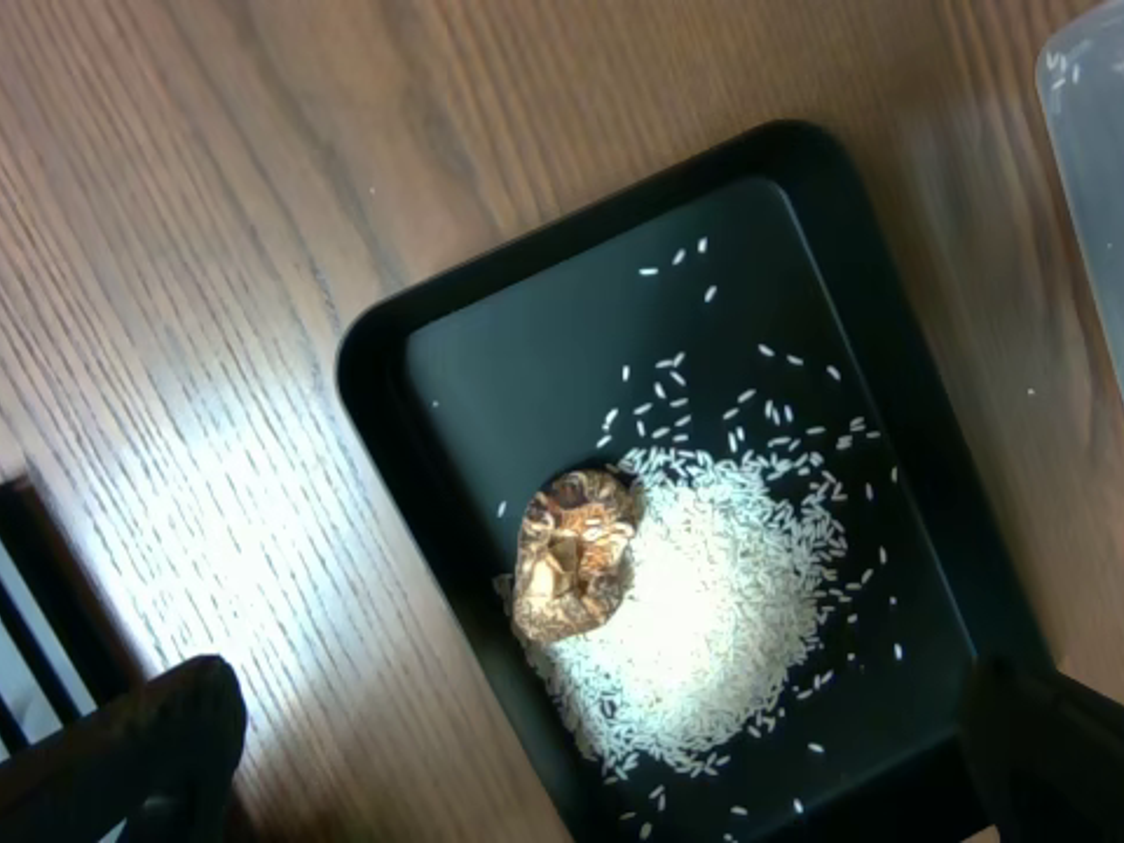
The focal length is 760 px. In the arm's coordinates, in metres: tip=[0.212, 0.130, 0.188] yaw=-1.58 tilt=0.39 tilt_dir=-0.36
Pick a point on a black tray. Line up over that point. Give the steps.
Black tray: pixel (485, 359)
Going straight down, the gripper lands at: (526, 464)
Offset right in the image: about -0.015 m
Offset up in the image: about 0.040 m
Image right, in the arm's axes = (cos(yaw), sin(yaw)) = (cos(-1.58), sin(-1.58)) = (-0.009, -1.000)
Image up, in the arm's axes = (-sin(yaw), cos(yaw)) = (1.000, -0.009)
Move = offset right * image right + offset up * image up = -0.015 * (-0.009, -1.000) + 0.040 * (1.000, -0.009) = (0.040, 0.015) m
Target = tip + move = (0.212, 0.130) + (0.040, 0.015) = (0.252, 0.145) m
Length of the move = sqrt(0.040^2 + 0.015^2) = 0.043 m
Lined up before moving (within 0.02 m)? 0.043 >= 0.02, so no
